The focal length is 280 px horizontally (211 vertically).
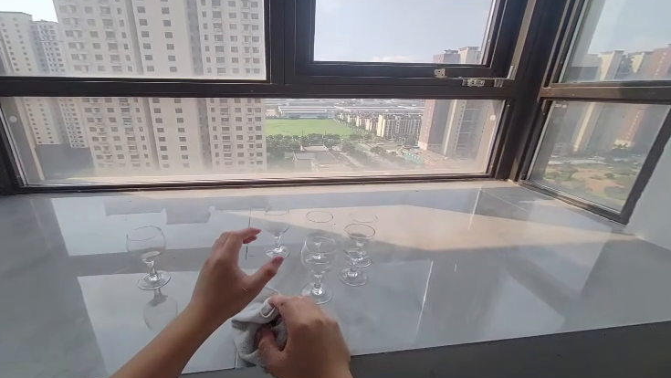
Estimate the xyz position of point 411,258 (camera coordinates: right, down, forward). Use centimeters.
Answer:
(15.2, 18.5, 66.5)

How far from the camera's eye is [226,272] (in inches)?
14.29

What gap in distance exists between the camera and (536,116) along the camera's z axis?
3.487 feet

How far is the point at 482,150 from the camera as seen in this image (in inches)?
49.44

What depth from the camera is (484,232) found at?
2.649ft

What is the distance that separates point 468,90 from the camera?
1010 mm

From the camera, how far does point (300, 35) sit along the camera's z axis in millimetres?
745

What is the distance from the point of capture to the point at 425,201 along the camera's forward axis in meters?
1.089

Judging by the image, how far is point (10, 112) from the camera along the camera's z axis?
727 mm

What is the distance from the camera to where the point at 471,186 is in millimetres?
1217
